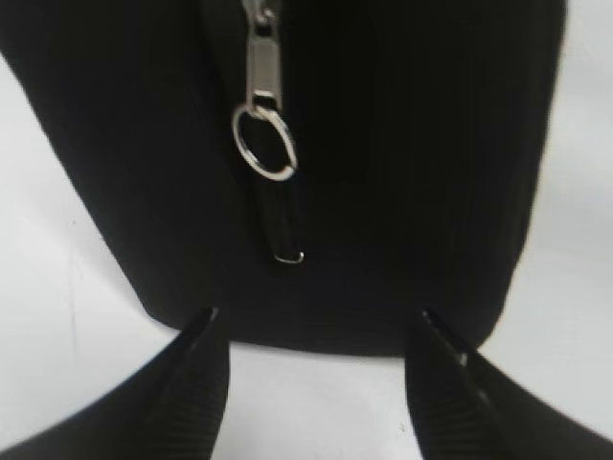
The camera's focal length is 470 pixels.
Operator: Does the surface at (x=591, y=62) lie farther from the camera than the surface at (x=151, y=429)? Return a boolean.
Robot: true
Operator: How far into the scene is the surface at (x=321, y=384), counting from the camera? Tell me briefly.
Robot: 19.7 cm.
Operator: What depth would a depth sensor at the camera report for the surface at (x=292, y=411)? Tell me briefly.
Robot: About 19.2 cm.
Operator: What's the distance from my viewpoint to the surface at (x=240, y=401)? Tell me briefly.
Robot: Approximately 19.7 cm.
Operator: What is the distance between the camera and the surface at (x=443, y=348)? Tell me briefly.
Robot: Roughly 9.6 cm from the viewpoint.
Operator: How far from the surface at (x=292, y=411) is the surface at (x=138, y=387)? Tell me briefly.
Robot: About 12.4 cm apart.
Operator: how about the surface at (x=138, y=387), is it farther than 3 cm from the camera
Return a boolean.
Robot: true
